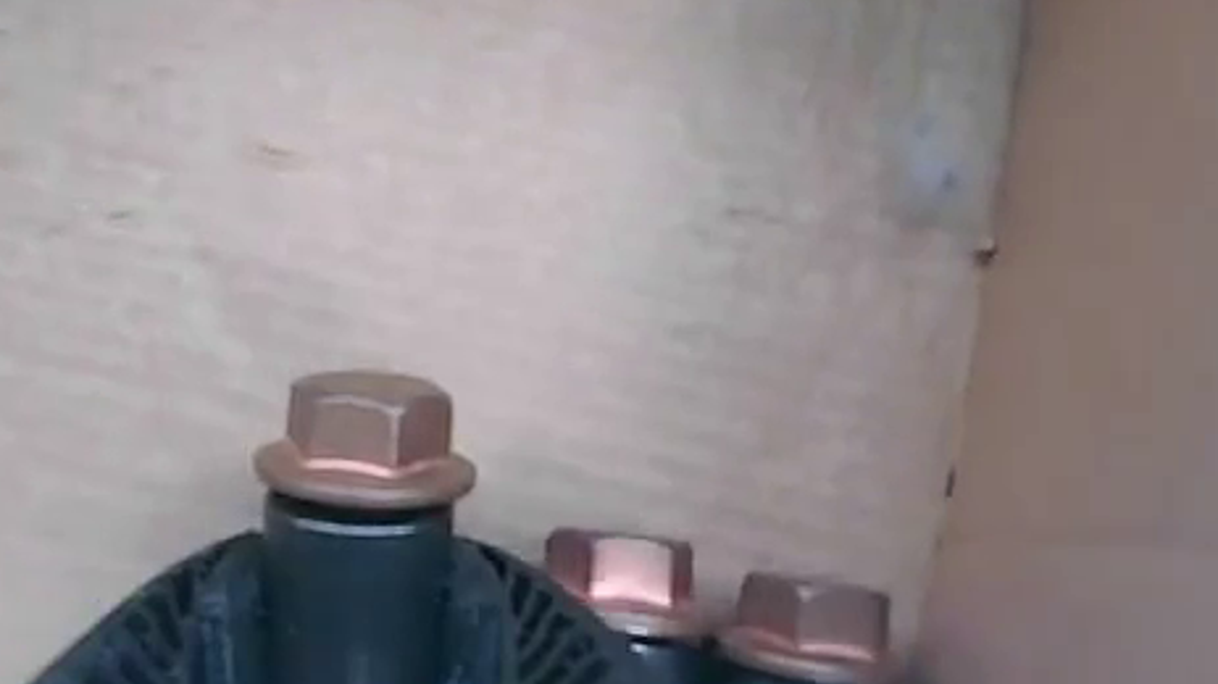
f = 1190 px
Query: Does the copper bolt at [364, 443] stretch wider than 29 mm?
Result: no
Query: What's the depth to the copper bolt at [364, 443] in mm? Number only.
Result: 113
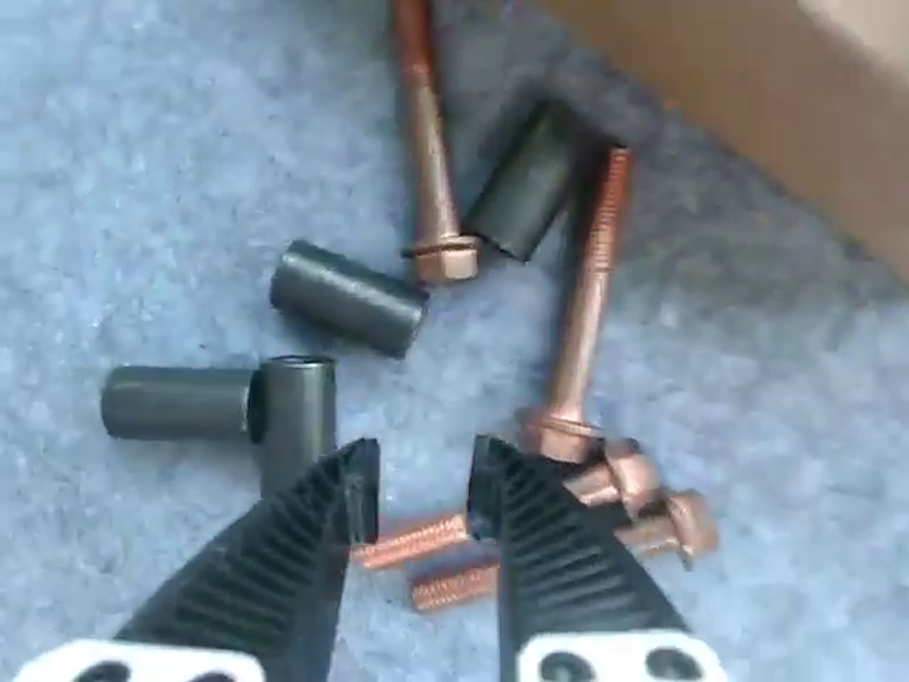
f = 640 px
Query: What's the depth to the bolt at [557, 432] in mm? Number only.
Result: 148
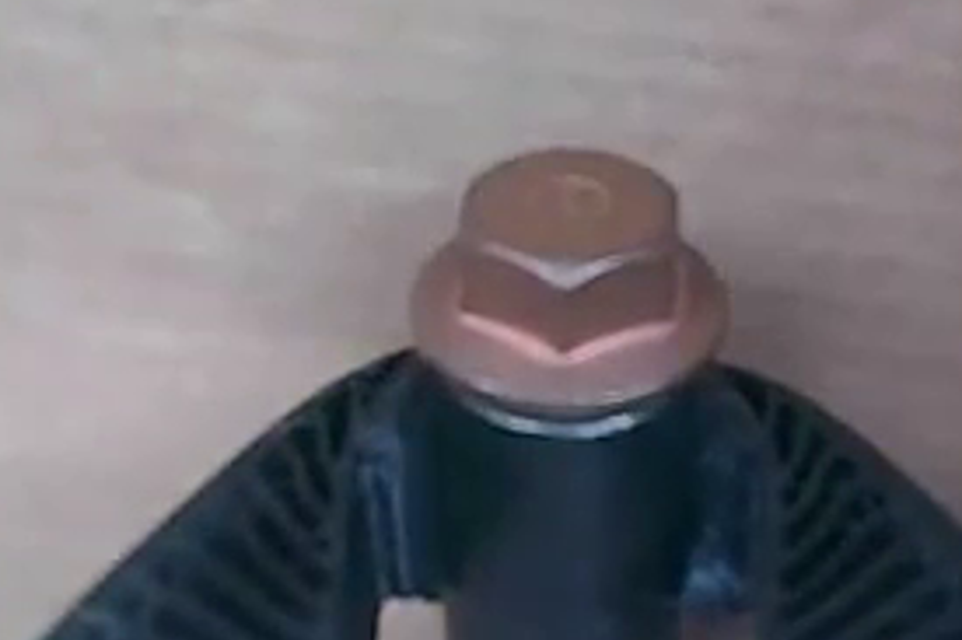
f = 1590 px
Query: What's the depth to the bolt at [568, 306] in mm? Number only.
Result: 103
